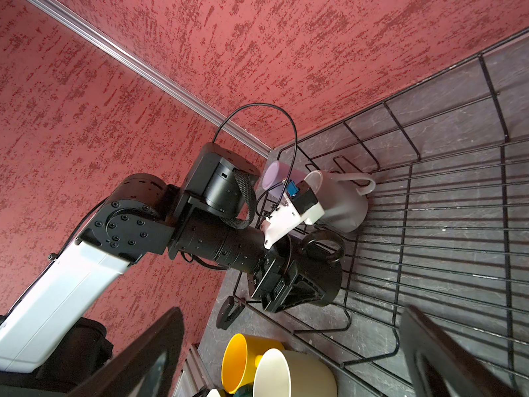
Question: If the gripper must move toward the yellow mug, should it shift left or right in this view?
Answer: left

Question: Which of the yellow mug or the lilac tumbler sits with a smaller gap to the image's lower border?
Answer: the yellow mug

